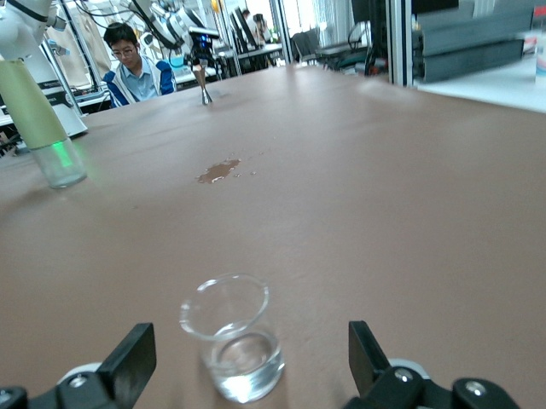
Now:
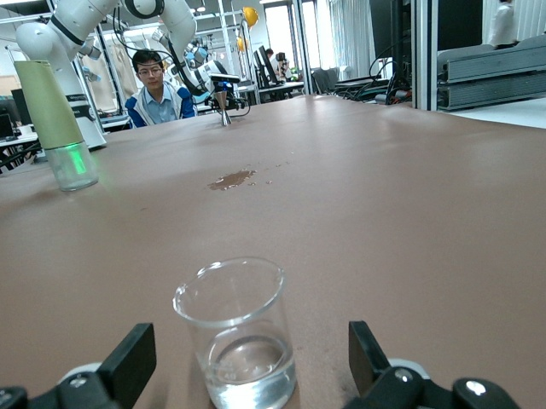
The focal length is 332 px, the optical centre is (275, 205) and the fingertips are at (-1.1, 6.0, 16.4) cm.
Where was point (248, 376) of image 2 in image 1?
[246, 367]
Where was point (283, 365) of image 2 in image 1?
[273, 354]
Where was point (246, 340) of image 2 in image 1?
[242, 337]
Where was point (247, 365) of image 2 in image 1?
[244, 358]
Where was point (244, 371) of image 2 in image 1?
[241, 363]
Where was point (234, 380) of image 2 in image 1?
[234, 372]
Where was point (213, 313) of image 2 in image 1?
[211, 321]
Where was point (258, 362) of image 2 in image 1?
[253, 354]
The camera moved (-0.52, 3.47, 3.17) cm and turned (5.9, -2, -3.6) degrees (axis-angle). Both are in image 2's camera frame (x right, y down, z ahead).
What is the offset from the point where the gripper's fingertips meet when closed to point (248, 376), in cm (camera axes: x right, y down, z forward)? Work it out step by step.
In image 1: (246, 367)
Lens distortion: small
Corrected for the turn = (246, 367) rotated by (-5.9, 2, 3.6) degrees = (245, 409)
Disparity in y = 409 - 376 = 33 px
Pixels from centre = 409 - 205 = 204 px
Depth = (focal length × move down - pixels from centre × move ahead) / disparity = (332 × 3.47 - 204 × 3.17) / 33 = (1152.04 - 646.68) / 33 = 505.36 / 33 = 15.3 cm
Right of the camera = (x - centre x) × depth / focal length = (248 - 275) × 15.3 / 332 = -1.2 cm
Down from the camera = (y - centre y) × depth / focal length = (376 - 205) × 15.3 / 332 = 7.9 cm
From the fingertips = (right, down, depth) - fingertips = (-1.2, 7.9, 15.3) - (-1.1, 6.0, 16.4) = (-0.1, 1.9, -1.1) cm
Between the fingers? maybe
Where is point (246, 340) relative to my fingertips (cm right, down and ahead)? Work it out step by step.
In image 1: (242, 337)
Lens distortion: small
Corrected for the turn = (242, 337) rotated by (-5.9, 2, 3.6) degrees = (243, 376)
Disparity in y = 376 - 340 = 36 px
Pixels from centre = 376 - 205 = 171 px
Depth = (focal length × move down - pixels from centre × move ahead) / disparity = (332 × 3.47 - 171 × 3.17) / 36 = (1152.04 - 542.07) / 36 = 609.97 / 36 = 16.9 cm
Right of the camera = (x - centre x) × depth / focal length = (246 - 275) × 16.9 / 332 = -1.5 cm
Down from the camera = (y - centre y) × depth / focal length = (340 - 205) × 16.9 / 332 = 6.9 cm
From the fingertips = (right, down, depth) - fingertips = (-1.5, 6.9, 16.9) - (-1.1, 6.0, 16.4) = (-0.4, 0.9, 0.5) cm
Between the fingers? yes
